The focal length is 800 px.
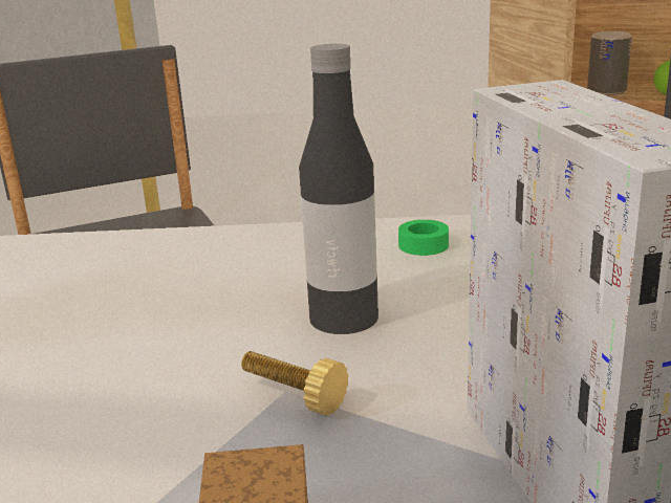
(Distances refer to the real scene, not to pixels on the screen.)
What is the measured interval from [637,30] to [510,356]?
1.321 metres

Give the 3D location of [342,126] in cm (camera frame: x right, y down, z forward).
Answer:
(0.5, -9.6, 60.8)

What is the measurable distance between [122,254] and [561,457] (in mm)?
560

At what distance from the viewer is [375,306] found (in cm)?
67.5

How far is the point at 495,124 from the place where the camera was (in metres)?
0.442

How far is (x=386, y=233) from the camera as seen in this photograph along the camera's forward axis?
2.836 ft

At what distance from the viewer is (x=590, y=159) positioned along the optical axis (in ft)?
1.148

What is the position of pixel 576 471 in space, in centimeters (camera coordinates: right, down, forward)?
(12.3, 11.2, 40.6)

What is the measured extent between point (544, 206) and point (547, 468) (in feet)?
0.486

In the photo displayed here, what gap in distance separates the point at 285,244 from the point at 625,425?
52.7 cm

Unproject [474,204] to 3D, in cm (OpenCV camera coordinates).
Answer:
(8.5, -2.9, 48.8)

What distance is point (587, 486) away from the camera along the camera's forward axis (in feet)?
1.298

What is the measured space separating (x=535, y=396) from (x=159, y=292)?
421mm

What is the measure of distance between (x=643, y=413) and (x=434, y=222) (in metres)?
0.484

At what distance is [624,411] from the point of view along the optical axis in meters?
0.359

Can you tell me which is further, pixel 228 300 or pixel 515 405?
pixel 228 300

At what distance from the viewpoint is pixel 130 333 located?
684 mm

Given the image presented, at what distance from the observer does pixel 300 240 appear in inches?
33.76

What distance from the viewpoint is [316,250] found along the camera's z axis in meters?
0.642
